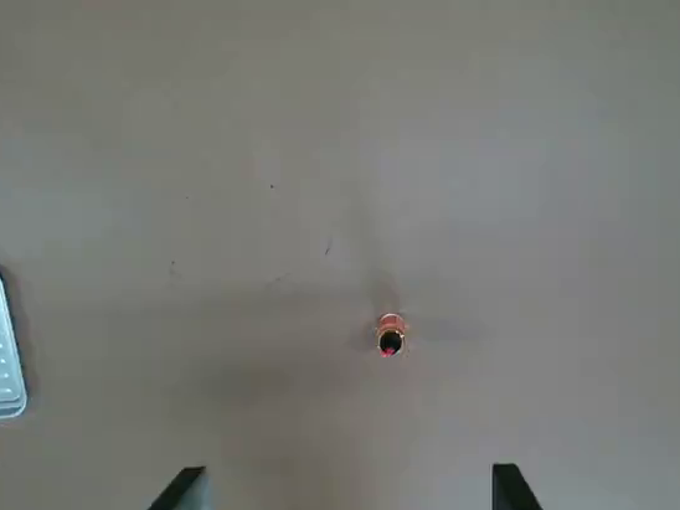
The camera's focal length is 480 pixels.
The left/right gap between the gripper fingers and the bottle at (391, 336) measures 1.8 centimeters right.
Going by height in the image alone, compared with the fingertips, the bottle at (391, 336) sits higher.
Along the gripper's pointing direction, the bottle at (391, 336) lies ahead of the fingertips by 38.2 centimeters.
